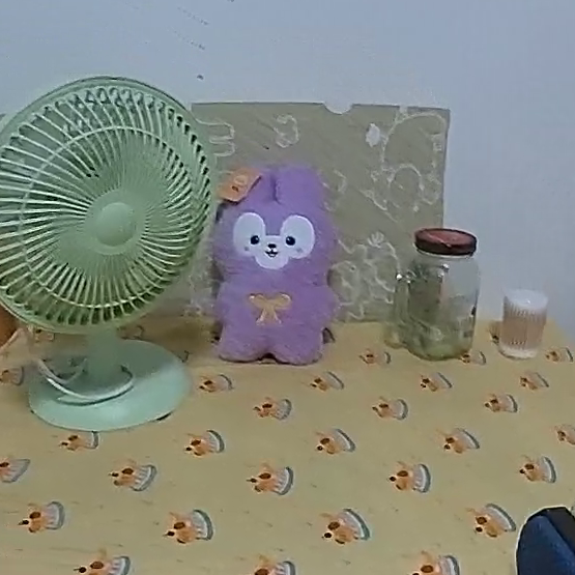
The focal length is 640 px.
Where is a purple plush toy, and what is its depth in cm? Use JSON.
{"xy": [274, 238], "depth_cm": 70.6}
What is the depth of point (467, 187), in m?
0.769
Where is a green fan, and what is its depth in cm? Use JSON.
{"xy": [89, 201], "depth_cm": 47.8}
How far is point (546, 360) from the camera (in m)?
0.720
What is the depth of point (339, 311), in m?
0.828
